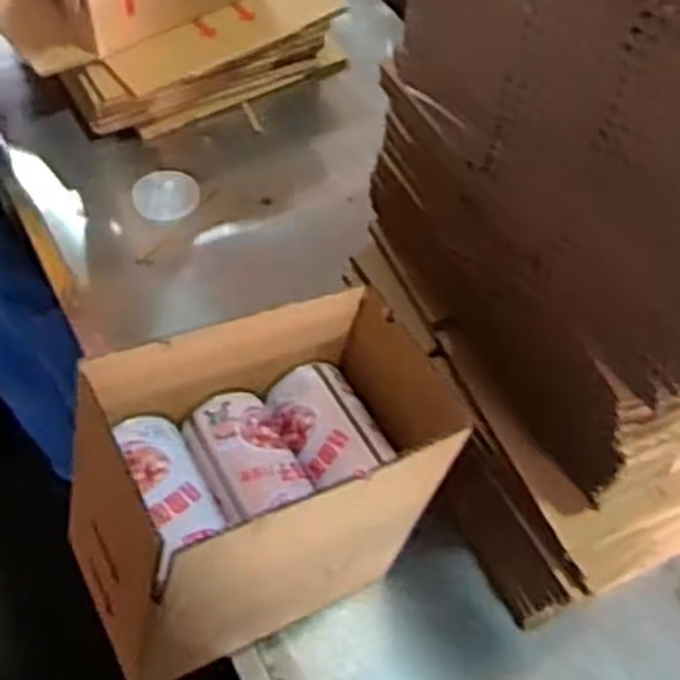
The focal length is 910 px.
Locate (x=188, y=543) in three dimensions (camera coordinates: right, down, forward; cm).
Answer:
(-7.5, 10.0, 45.2)

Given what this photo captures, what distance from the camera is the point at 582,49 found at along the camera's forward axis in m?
0.47

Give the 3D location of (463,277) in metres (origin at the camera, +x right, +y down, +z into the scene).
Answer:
(0.091, -0.046, 0.669)

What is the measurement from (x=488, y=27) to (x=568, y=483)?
301 millimetres

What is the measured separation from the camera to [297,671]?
0.63m

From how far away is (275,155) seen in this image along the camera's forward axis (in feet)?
3.14

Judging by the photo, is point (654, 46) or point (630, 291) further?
point (630, 291)

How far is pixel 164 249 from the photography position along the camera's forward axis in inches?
33.25

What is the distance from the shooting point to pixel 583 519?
1.998 ft

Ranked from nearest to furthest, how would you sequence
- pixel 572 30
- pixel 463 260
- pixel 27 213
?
pixel 572 30, pixel 463 260, pixel 27 213

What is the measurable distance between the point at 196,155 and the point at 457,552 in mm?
503

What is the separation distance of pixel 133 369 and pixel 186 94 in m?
0.49

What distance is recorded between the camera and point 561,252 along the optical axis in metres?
0.55

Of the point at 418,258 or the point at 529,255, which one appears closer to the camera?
the point at 529,255

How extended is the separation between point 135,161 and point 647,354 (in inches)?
23.79

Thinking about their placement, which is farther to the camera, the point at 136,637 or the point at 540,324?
the point at 540,324

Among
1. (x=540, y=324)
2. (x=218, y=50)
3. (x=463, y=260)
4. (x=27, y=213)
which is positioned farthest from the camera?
(x=218, y=50)

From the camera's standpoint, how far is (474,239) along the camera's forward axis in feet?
2.09

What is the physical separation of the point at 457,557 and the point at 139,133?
1.769 feet

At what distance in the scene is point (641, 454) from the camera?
558 mm

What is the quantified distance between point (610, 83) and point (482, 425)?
0.28 meters

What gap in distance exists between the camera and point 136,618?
521 mm

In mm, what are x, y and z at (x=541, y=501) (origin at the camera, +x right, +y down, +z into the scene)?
(136, 108, 617)
